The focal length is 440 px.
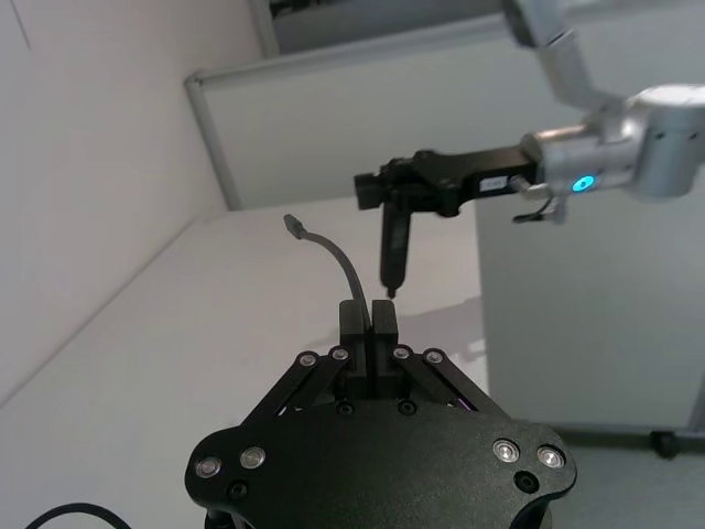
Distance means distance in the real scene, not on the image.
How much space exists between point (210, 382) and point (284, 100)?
60.1 cm

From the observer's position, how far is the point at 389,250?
0.37m

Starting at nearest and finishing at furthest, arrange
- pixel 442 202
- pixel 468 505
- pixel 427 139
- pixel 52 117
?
pixel 468 505 < pixel 442 202 < pixel 52 117 < pixel 427 139

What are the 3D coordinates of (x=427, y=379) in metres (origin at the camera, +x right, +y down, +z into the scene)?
(0.025, 0.037, 0.140)

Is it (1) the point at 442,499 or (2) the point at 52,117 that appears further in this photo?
(2) the point at 52,117

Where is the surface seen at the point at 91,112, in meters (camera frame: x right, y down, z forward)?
(-0.392, -0.231, 0.648)

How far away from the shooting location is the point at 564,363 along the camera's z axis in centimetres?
103.0

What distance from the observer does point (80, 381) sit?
0.51 m

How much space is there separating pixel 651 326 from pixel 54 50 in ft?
3.95

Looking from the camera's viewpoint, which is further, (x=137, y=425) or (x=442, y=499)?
(x=137, y=425)

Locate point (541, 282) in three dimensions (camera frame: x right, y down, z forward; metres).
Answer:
(0.416, 0.036, 0.945)

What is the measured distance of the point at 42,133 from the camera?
0.58 meters

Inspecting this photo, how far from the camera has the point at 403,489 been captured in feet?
0.30

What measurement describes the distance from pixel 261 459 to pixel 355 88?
2.649 ft

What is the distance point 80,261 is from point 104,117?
228 millimetres

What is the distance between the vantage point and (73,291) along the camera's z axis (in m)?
0.63

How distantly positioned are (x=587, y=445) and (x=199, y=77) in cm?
128.9

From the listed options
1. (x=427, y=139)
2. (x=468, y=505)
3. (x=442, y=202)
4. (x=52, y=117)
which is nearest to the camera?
(x=468, y=505)

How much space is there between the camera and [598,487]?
40.73 inches

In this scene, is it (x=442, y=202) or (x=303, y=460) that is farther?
(x=442, y=202)

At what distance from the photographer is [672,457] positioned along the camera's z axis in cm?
108.0

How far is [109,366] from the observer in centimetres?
52.0

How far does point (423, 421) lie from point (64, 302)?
2.170 ft
